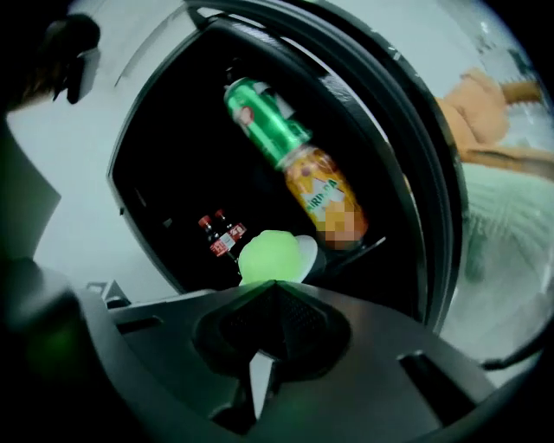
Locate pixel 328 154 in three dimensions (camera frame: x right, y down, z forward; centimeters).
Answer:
(5.2, -6.7, 11.9)

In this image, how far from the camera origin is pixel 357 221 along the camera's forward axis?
0.124m

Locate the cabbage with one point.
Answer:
(267, 259)

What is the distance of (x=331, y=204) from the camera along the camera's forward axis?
121 millimetres

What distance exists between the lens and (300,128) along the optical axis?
109 millimetres

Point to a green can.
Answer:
(264,116)

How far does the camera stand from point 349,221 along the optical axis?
12.4 cm

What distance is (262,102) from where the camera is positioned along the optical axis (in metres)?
0.102

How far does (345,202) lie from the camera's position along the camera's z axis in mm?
120

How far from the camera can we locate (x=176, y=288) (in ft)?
0.617

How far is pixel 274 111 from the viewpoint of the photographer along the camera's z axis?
0.339 ft

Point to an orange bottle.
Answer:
(329, 195)
